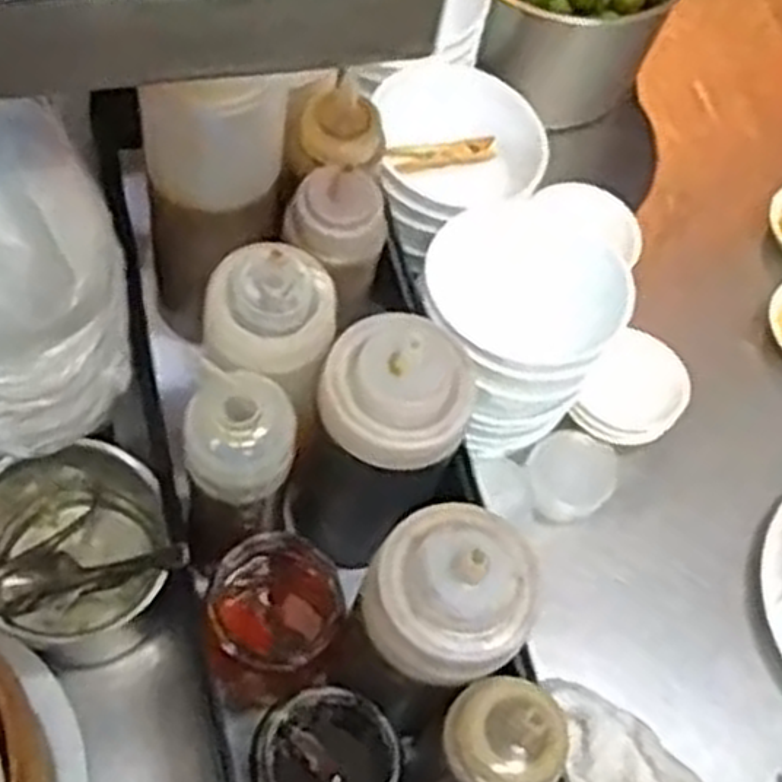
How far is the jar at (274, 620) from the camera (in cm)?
54.4
